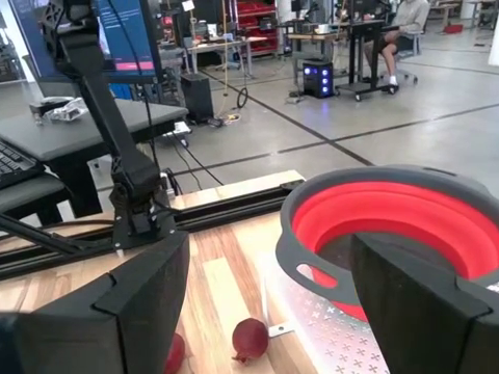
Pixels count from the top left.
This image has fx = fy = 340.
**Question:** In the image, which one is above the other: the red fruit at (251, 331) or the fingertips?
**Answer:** The fingertips appear above the red fruit at (251, 331) in the image.

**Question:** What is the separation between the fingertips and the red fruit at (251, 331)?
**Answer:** My estimate: 35 cm.

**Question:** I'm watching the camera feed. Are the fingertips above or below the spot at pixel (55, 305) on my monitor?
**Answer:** The fingertips appear above the spot at pixel (55, 305) in the image.

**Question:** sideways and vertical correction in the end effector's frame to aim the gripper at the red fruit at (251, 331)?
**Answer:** Shift 1 cm to the right and 26 cm down.

